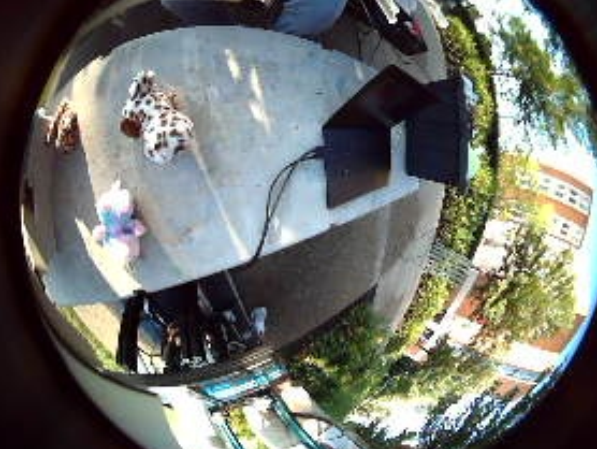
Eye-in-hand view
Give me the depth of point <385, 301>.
Roughly 255.8 centimetres from the viewpoint.
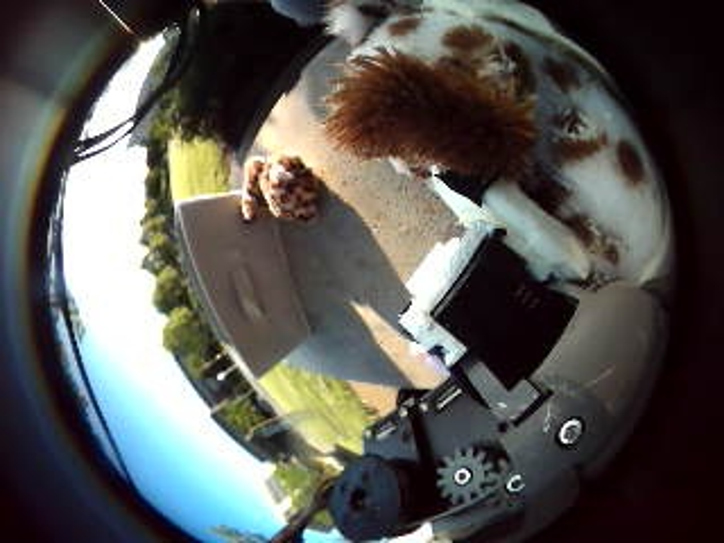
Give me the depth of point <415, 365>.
Roughly 26.9 centimetres from the viewpoint.
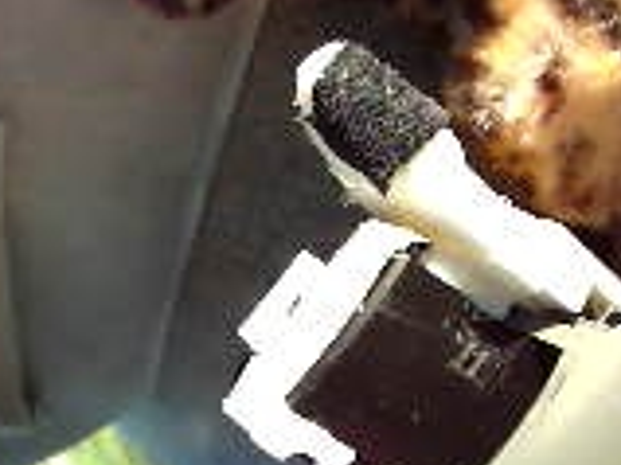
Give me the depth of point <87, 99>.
Roughly 5.3 centimetres from the viewpoint.
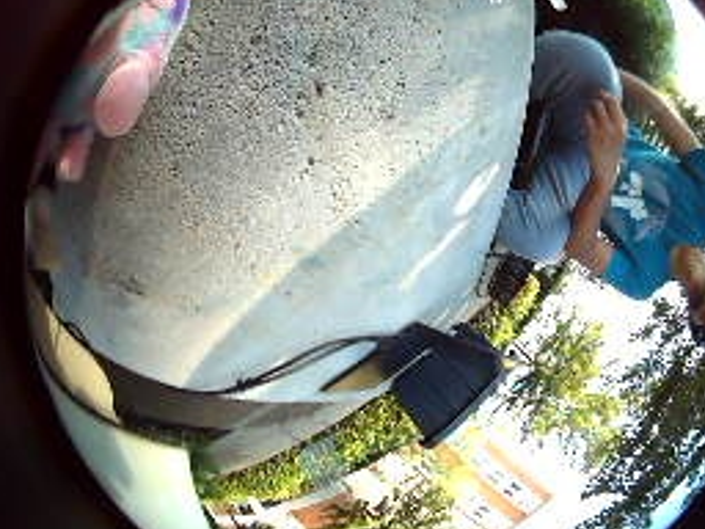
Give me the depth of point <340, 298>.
Roughly 22.6 centimetres from the viewpoint.
